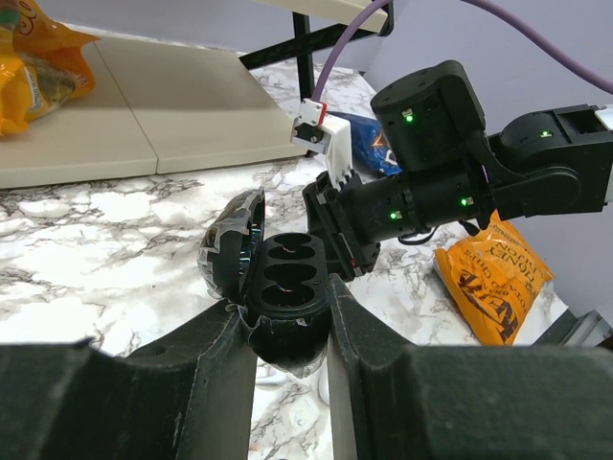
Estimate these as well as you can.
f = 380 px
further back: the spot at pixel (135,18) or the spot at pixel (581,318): spot at pixel (581,318)
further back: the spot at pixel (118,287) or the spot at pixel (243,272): spot at pixel (118,287)
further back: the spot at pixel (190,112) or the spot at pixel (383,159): spot at pixel (383,159)
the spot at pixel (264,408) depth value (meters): 0.329
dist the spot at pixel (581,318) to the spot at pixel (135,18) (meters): 0.924
